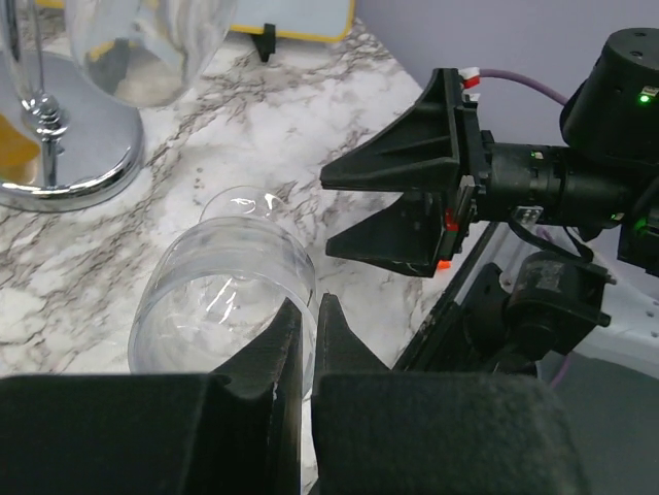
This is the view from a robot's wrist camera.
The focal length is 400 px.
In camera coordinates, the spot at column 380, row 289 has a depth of 43.6 cm.
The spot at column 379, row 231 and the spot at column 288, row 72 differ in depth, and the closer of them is the spot at column 379, row 231.
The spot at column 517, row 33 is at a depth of 52.9 cm.
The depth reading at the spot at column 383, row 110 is 54.6 cm.
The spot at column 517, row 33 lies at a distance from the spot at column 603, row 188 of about 37.0 cm.
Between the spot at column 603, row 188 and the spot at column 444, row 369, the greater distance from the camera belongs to the spot at column 444, row 369.
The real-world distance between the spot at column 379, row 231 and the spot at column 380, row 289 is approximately 13.8 cm.
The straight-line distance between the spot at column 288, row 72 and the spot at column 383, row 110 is 13.7 cm.
